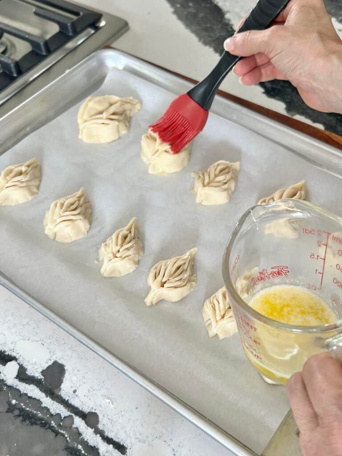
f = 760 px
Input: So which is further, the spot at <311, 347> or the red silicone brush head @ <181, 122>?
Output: The red silicone brush head @ <181, 122>.
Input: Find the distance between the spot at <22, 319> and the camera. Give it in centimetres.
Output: 65.8 cm.
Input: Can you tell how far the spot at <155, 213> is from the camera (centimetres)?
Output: 72.4 cm.
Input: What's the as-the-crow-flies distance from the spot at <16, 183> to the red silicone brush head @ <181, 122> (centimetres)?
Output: 16.7 cm.
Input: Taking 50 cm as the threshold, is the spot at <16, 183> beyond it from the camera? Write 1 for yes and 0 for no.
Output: 1
